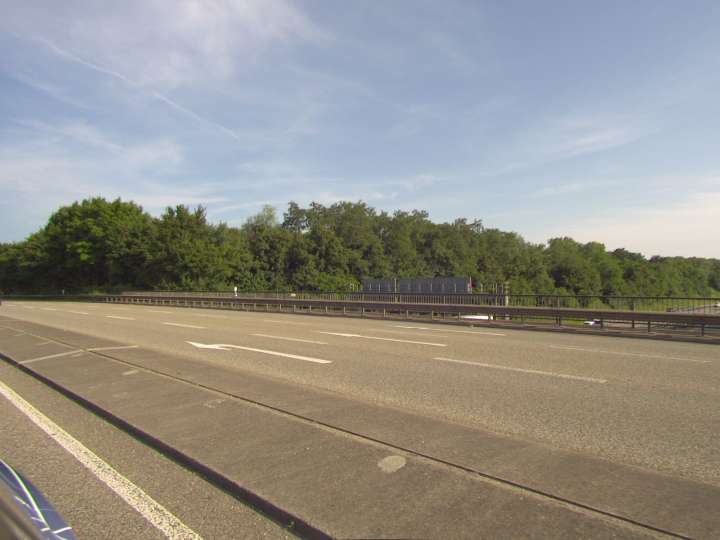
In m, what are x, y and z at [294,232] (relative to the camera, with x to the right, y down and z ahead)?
(-8.60, -4.81, 60.29)

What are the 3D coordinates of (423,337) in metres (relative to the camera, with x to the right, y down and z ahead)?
(1.80, 1.86, 12.65)

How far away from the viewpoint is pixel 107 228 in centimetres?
5429

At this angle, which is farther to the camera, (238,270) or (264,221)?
(264,221)

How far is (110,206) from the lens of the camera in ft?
182

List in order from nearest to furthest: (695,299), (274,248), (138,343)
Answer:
(138,343) < (695,299) < (274,248)

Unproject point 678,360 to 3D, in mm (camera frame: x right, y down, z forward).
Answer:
(6269, 1727, 8557)

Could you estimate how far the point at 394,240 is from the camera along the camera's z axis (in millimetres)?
68442

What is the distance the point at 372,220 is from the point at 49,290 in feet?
166

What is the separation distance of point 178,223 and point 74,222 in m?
15.6

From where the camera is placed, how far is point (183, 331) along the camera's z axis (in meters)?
14.6

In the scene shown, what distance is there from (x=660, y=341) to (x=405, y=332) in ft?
23.9

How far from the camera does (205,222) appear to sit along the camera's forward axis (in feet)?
163

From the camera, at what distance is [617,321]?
1346 cm

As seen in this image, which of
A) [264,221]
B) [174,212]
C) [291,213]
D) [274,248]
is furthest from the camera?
[264,221]

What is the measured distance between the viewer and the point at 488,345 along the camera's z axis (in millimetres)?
10790

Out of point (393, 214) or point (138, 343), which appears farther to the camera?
point (393, 214)

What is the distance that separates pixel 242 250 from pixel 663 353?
47737 millimetres

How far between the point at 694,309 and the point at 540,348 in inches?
257

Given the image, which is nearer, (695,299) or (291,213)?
(695,299)

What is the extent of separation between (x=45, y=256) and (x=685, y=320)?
80582mm

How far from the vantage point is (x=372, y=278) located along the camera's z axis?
62.9 metres

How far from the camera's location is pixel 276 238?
5394 cm
